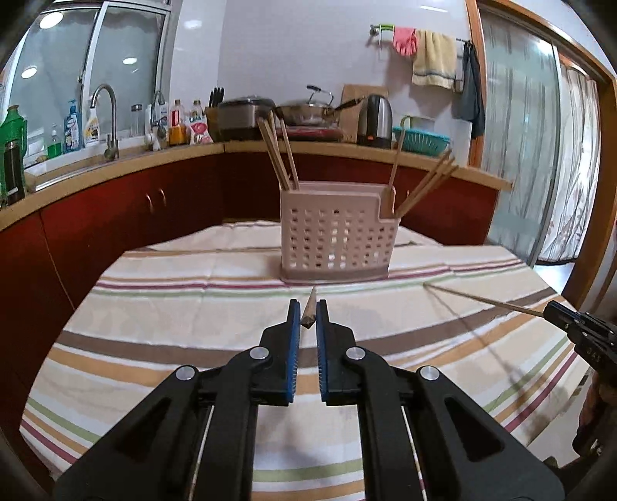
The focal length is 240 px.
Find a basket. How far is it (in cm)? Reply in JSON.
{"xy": [335, 237], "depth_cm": 34.0}
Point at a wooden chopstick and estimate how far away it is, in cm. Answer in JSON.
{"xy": [427, 284], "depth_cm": 37.4}
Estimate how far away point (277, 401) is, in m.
0.057
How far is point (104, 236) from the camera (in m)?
0.490
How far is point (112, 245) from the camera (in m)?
0.521
